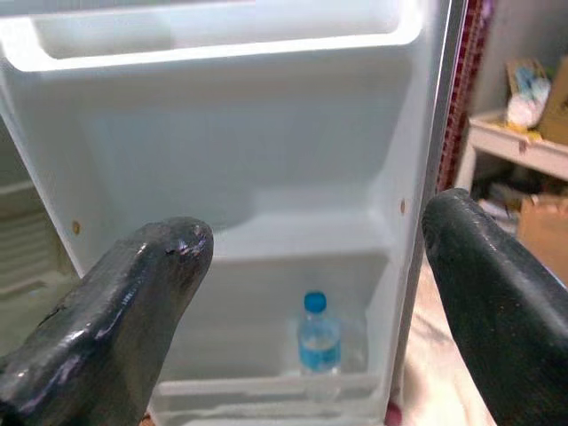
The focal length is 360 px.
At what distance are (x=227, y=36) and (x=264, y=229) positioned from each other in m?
0.21

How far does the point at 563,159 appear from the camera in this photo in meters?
1.14

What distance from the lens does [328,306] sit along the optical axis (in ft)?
1.58

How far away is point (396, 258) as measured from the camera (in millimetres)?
406

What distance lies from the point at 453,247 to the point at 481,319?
1.8 cm

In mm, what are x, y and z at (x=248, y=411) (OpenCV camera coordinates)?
(-55, 301, 533)

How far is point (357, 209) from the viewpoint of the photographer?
0.43 metres

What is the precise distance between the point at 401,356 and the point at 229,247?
0.908 ft

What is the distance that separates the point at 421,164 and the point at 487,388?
0.962 feet

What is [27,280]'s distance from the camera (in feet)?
1.88

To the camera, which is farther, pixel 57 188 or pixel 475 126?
pixel 475 126

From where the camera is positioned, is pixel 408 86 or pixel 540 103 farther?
pixel 540 103

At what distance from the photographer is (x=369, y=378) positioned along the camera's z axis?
52.9 centimetres

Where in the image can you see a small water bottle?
(318, 335)

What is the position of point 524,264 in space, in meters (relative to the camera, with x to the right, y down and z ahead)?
(0.045, 0.010, 0.066)

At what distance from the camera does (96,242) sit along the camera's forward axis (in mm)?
386

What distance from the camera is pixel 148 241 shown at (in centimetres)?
7.5

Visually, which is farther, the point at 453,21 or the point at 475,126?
the point at 475,126
